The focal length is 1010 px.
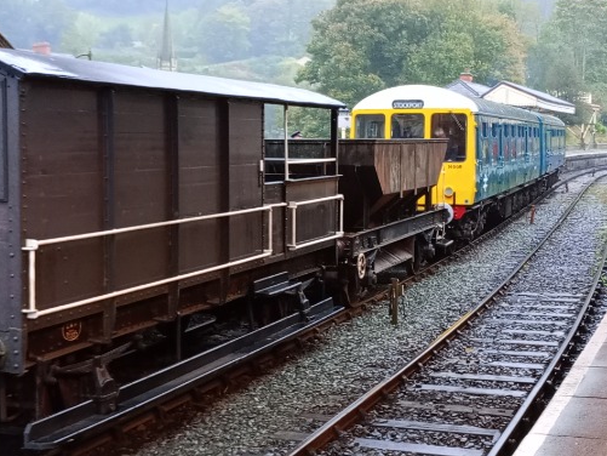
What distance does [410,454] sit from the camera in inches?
289

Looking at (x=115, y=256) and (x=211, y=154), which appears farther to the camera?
(x=211, y=154)

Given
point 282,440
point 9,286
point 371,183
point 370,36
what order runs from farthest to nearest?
point 370,36, point 371,183, point 282,440, point 9,286

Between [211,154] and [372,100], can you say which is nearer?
[211,154]

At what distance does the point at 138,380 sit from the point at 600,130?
76.8 m

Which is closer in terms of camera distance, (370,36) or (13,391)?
(13,391)

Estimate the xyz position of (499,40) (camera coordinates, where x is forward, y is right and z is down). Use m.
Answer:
(60.81, 11.69, -11.16)

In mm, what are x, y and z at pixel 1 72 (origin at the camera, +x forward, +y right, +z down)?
(6425, -1924, -993)

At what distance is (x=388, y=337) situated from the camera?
11.3m

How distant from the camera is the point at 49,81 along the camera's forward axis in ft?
21.8

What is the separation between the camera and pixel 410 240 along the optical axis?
15526mm

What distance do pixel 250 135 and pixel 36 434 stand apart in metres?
4.00

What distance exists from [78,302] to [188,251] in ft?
5.40

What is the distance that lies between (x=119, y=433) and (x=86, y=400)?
57 centimetres

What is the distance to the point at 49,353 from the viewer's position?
271 inches

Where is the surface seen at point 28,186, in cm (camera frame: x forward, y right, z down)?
(647, -177, -27)

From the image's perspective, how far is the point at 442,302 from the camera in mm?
13391

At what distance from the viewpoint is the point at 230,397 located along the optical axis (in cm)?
883

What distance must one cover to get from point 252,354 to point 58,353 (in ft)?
8.64

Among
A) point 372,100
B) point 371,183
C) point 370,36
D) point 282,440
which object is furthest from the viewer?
point 370,36

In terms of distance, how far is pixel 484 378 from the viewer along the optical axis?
370 inches

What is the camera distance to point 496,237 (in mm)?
21257

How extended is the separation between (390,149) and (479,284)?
281cm
